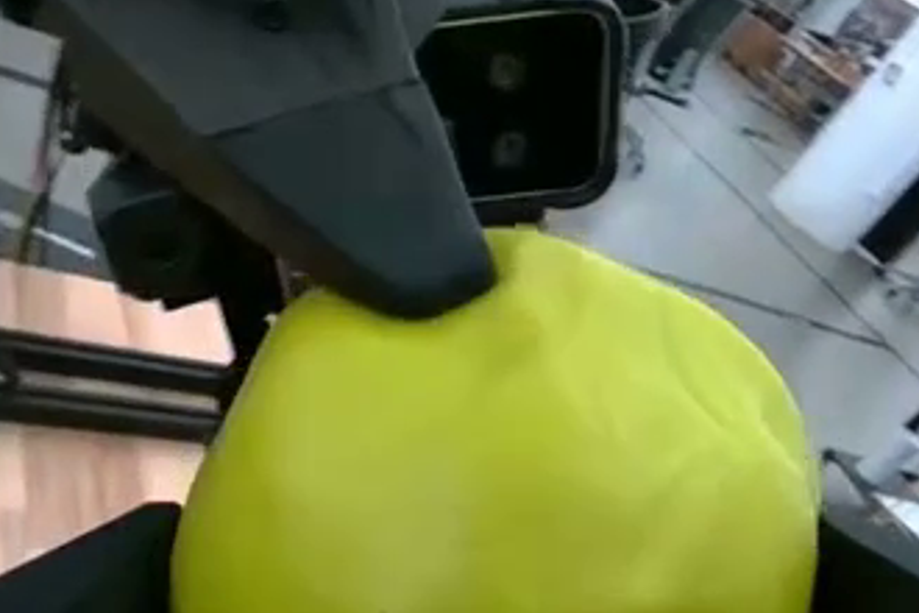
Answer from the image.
Right now, the yellow-green fruit is 2.7 centimeters from the gripper tips.
